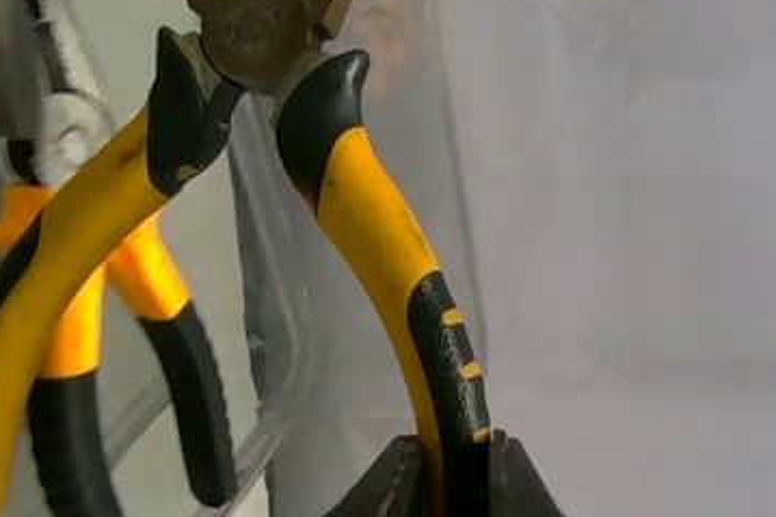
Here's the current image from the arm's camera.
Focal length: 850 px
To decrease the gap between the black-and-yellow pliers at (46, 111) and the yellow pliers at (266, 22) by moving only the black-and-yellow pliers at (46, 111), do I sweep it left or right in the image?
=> right
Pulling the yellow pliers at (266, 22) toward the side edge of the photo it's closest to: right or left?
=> left
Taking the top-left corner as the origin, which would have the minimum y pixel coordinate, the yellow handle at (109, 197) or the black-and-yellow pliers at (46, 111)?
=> the black-and-yellow pliers
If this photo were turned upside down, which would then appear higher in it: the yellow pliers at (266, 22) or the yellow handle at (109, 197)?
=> the yellow handle
